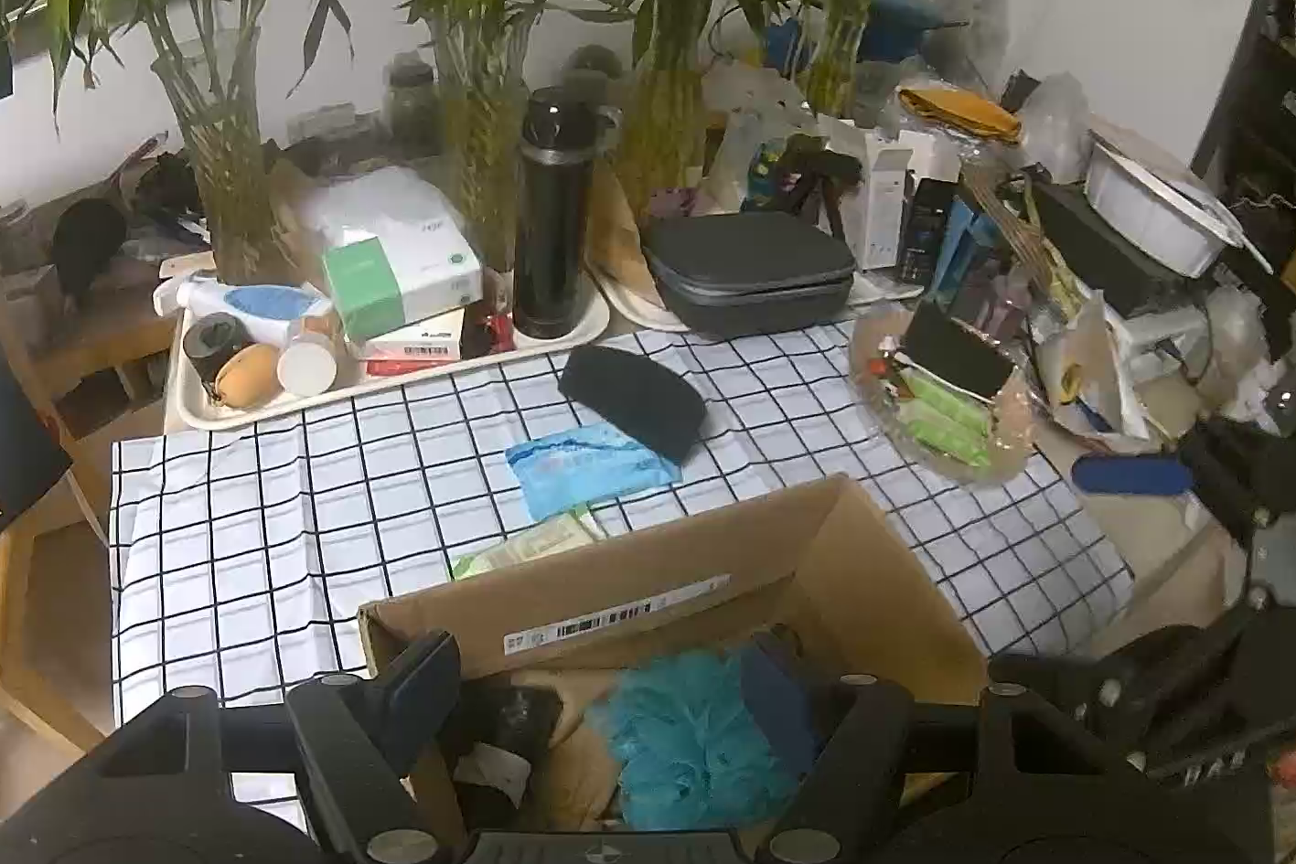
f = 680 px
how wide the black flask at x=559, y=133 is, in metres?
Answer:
0.059 metres.
